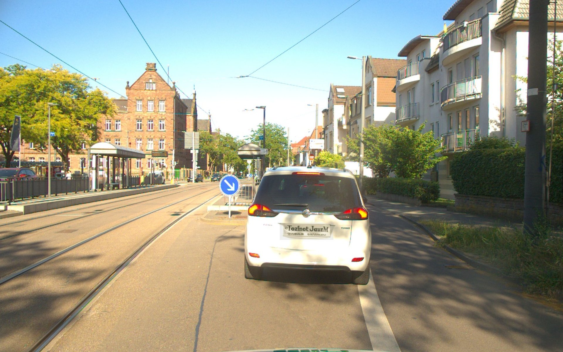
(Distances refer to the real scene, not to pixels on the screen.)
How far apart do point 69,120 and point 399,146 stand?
125ft

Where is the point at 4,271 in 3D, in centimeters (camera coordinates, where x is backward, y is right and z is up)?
(-746, -444, -148)

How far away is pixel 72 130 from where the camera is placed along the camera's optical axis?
51809mm

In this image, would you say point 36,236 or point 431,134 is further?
point 431,134

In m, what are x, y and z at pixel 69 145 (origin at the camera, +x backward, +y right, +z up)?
(-51.99, -23.81, 2.85)

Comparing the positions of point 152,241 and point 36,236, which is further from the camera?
point 36,236

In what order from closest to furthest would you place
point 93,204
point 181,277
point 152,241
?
point 181,277 → point 152,241 → point 93,204

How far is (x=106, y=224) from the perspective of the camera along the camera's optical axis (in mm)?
14180

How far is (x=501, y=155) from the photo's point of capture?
15.8 meters

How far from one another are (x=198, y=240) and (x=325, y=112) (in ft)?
215

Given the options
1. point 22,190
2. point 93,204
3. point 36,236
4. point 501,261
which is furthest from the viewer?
point 93,204

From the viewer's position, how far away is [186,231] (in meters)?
12.7

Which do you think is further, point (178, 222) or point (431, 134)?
point (431, 134)

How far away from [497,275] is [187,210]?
14.1 m

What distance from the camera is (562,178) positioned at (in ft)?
41.1

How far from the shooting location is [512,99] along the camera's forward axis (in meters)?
24.0

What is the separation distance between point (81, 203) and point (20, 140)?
26.3 m

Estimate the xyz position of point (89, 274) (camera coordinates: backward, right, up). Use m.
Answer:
(-7.24, -3.01, -1.47)

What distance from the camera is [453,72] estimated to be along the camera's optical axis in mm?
29416

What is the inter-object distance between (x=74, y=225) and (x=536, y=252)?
12231mm

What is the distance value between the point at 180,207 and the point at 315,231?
15.9 metres

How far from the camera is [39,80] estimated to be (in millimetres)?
51520

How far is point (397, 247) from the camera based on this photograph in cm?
1053
